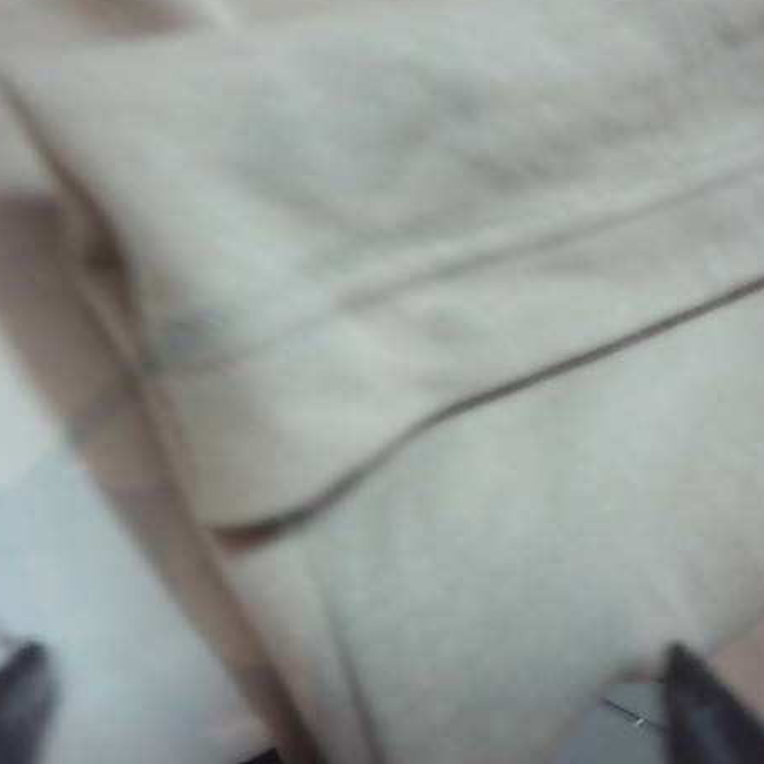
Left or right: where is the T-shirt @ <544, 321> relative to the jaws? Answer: Right.
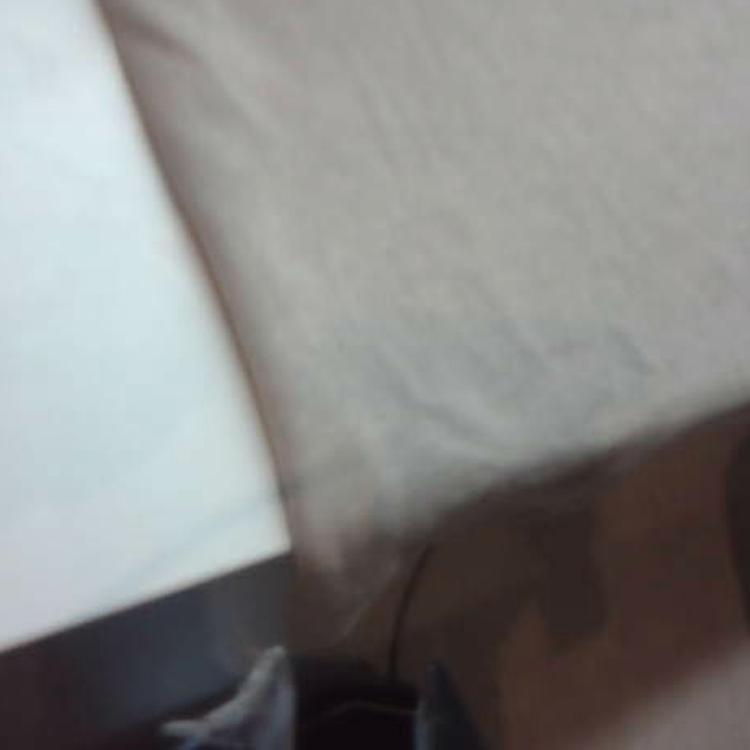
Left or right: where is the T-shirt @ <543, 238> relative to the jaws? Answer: Right.
